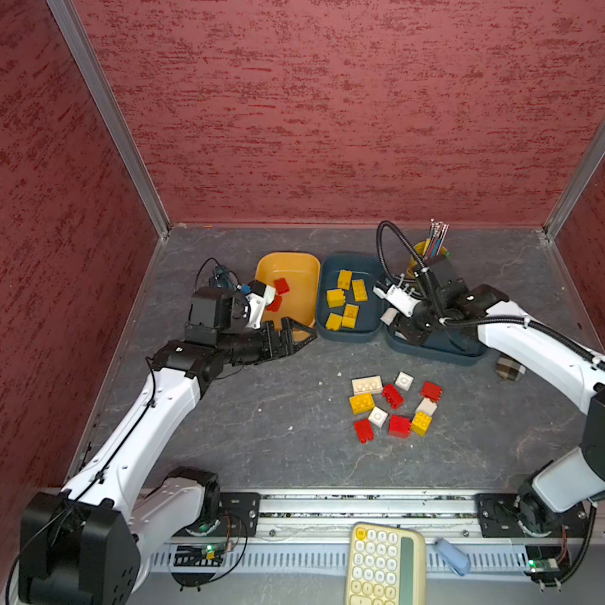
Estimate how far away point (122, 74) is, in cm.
92.5
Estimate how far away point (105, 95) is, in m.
0.937
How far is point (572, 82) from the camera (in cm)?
94.1
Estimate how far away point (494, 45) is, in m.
0.869
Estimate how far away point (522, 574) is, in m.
0.702
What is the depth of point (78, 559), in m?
0.411
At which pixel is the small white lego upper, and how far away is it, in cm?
(403, 380), 92.5 cm
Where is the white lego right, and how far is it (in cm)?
(427, 406), 88.2 cm
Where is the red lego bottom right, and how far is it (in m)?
(400, 428), 0.849 m
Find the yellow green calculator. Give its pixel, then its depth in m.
(386, 563), 0.685 m
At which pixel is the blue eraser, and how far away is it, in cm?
(457, 559), 68.9 cm
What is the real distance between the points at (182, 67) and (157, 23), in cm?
9.3
